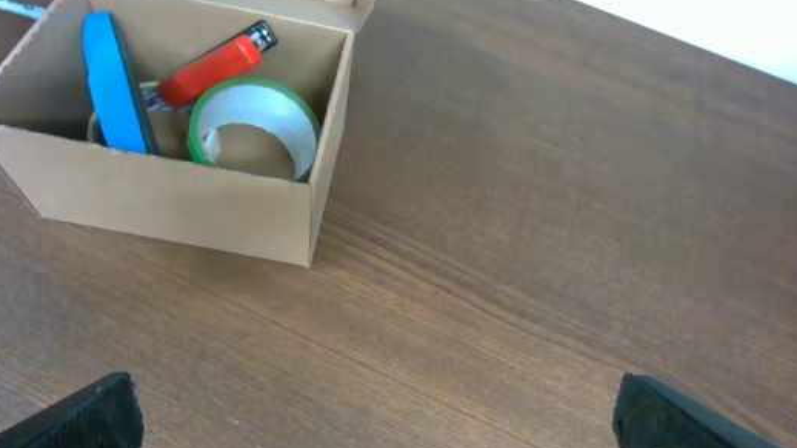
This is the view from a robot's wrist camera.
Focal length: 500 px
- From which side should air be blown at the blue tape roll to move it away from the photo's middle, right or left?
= right
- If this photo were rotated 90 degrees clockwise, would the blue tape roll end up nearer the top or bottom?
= top
